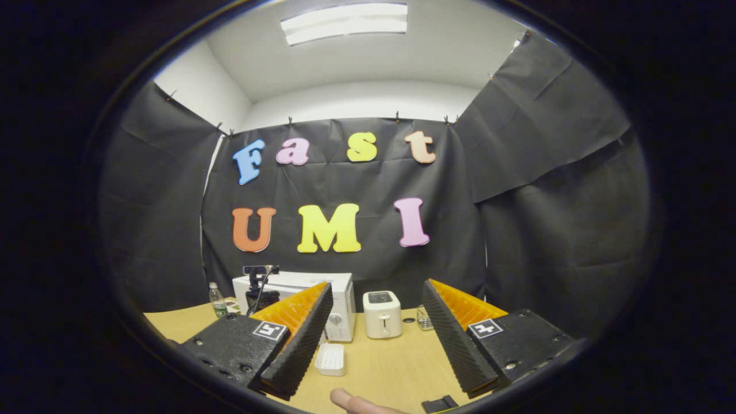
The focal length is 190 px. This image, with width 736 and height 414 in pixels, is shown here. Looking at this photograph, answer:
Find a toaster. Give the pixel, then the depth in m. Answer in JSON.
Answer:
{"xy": [382, 314], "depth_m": 0.556}

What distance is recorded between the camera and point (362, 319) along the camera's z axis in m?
0.750

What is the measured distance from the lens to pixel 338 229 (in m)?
1.005

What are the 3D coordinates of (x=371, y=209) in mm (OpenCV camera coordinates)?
(15, -13, 1037)

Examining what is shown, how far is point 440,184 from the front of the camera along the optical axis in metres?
1.048

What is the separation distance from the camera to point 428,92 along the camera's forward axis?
1.624 m

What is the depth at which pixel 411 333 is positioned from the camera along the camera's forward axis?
57.6cm

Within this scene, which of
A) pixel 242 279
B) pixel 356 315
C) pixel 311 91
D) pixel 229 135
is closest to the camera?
pixel 242 279

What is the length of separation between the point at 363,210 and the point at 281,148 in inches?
28.78

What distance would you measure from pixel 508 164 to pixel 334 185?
3.199ft

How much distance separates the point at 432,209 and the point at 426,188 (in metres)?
0.141

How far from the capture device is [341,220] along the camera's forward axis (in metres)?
1.020

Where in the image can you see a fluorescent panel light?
(345, 22)

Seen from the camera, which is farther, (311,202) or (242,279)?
(311,202)

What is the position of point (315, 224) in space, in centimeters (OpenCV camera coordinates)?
(-29.9, 8.6, 100.3)

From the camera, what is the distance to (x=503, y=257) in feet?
2.448

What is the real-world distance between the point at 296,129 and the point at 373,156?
0.612 m

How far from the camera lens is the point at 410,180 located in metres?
1.077

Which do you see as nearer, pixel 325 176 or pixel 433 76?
pixel 325 176

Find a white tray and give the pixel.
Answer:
[330, 359]
